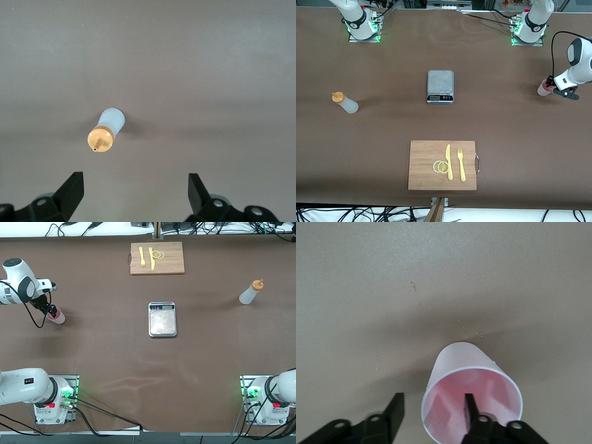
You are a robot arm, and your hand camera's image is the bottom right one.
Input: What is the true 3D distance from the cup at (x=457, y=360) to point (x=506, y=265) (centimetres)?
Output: about 10.9 centimetres
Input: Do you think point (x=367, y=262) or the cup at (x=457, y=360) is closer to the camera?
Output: the cup at (x=457, y=360)
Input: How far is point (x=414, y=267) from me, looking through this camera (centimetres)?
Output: about 17.4 centimetres
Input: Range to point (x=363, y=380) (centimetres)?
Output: about 20.8 centimetres
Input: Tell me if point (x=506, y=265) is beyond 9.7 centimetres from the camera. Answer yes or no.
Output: yes
